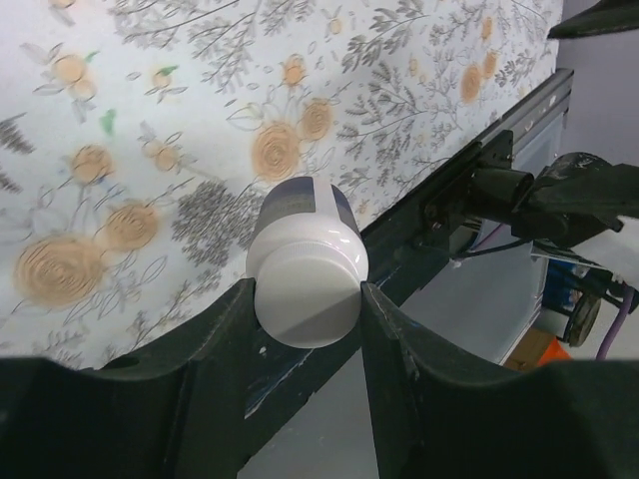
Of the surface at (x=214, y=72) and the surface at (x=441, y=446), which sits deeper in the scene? the surface at (x=214, y=72)
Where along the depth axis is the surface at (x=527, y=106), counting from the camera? ~52.2 cm
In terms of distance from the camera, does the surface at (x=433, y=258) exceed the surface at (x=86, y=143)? yes
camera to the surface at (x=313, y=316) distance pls ~14.0 cm
